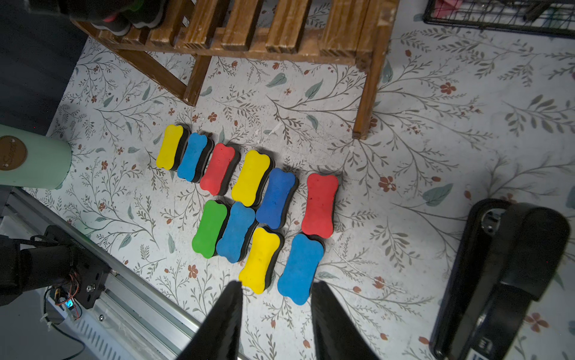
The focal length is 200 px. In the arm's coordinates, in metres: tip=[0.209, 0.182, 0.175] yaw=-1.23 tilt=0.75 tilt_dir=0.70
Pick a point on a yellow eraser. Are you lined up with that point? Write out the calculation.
Yellow eraser: at (256, 273)
Where the gripper would land if it went straight down: (320, 253)
Offset right in the picture ≈ -0.080 m
Offset up in the picture ≈ -0.025 m
Picture right, in the arm's axes = (cos(yaw), sin(yaw)) = (cos(-1.23), sin(-1.23)) = (0.334, -0.942)
Picture up, in the arm's axes = (-sin(yaw), cos(yaw)) = (0.942, 0.334)
Move = offset right · picture right + offset up · picture up = -0.080 · (0.334, -0.942) + (-0.025) · (0.942, 0.334) = (-0.050, 0.067) m
Target = tip + move = (0.209, 0.182) + (-0.050, 0.067) = (0.159, 0.249) m
Distance to move = √((-0.050)² + 0.067²) = 0.084 m
Lined up (within 0.02 m)? 0.084 ≥ 0.02, so no
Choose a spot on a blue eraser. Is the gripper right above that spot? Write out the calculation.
Blue eraser: at (306, 254)
Where the gripper would land if it went straight down: (320, 253)
Offset right in the picture ≈ -0.016 m
Offset up in the picture ≈ -0.002 m
Picture right, in the arm's axes = (cos(yaw), sin(yaw)) = (cos(-1.23), sin(-1.23)) = (0.334, -0.942)
Picture up, in the arm's axes = (-sin(yaw), cos(yaw)) = (0.942, 0.334)
Move = offset right · picture right + offset up · picture up = -0.016 · (0.334, -0.942) + (-0.002) · (0.942, 0.334) = (-0.007, 0.014) m
Target = tip + move = (0.209, 0.182) + (-0.007, 0.014) = (0.202, 0.196) m
Distance to move = √((-0.007)² + 0.014²) = 0.016 m
Lined up (within 0.02 m)? 0.016 < 0.02, so yes
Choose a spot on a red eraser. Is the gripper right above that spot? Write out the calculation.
Red eraser: at (322, 185)
Where the gripper would land if it went straight down: (320, 253)
Offset right in the picture ≈ 0.006 m
Offset up in the picture ≈ 0.075 m
Picture right, in the arm's axes = (cos(yaw), sin(yaw)) = (cos(-1.23), sin(-1.23)) = (0.334, -0.942)
Picture up, in the arm's axes = (-sin(yaw), cos(yaw)) = (0.942, 0.334)
Move = offset right · picture right + offset up · picture up = 0.006 · (0.334, -0.942) + 0.075 · (0.942, 0.334) = (0.073, 0.019) m
Target = tip + move = (0.209, 0.182) + (0.073, 0.019) = (0.282, 0.201) m
Distance to move = √(0.073² + 0.019²) = 0.075 m
Lined up (within 0.02 m)? 0.075 ≥ 0.02, so no
